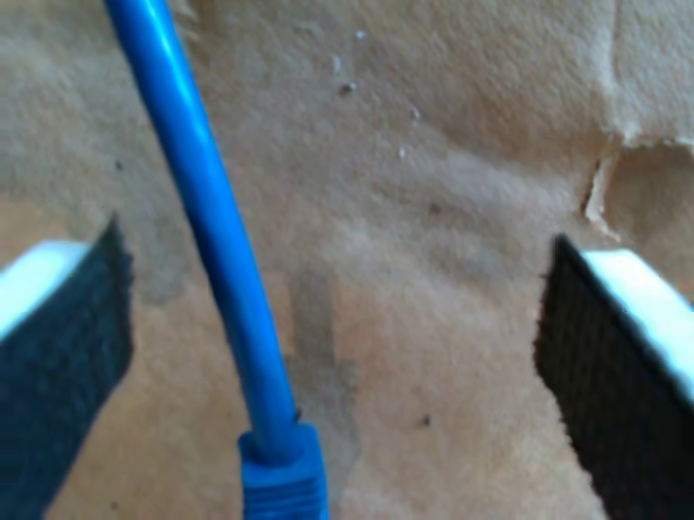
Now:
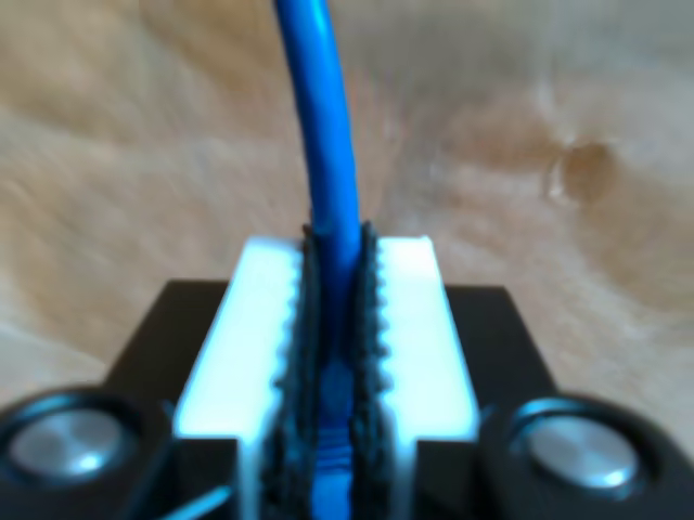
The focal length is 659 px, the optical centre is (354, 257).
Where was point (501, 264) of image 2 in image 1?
[496, 314]
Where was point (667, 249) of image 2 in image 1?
out of view
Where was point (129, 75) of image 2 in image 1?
out of view
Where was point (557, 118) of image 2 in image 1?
[629, 87]
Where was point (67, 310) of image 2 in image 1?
out of view
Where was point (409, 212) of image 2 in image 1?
[363, 212]
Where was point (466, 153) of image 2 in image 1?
[473, 124]
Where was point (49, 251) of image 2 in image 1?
out of view
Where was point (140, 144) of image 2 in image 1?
out of view
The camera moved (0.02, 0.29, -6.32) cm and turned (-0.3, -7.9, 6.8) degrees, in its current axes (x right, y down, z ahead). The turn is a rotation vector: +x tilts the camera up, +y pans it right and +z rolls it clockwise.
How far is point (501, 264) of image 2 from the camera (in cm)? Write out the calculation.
Match in image 1: (496, 314)
Lens distortion: small
Without the rotation = (496, 314) rotated by (0.3, 7.9, -6.8) degrees = (600, 289)
Disparity in x = 600 − 501 = 99 px
Pixels from centre = 600 − 354 = 246 px
Depth = (focal length × move right − pixels from centre × move ahead) / disparity = (659 × 0.02 − 246 × (-6.32)) / 99 = (13.18 − (-1554.72)) / 99 = 1567.9 / 99 = 15.8 cm
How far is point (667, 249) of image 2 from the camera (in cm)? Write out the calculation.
Match in image 1: out of view, so can't triangulate
Estimated depth ≈ 15.7 cm
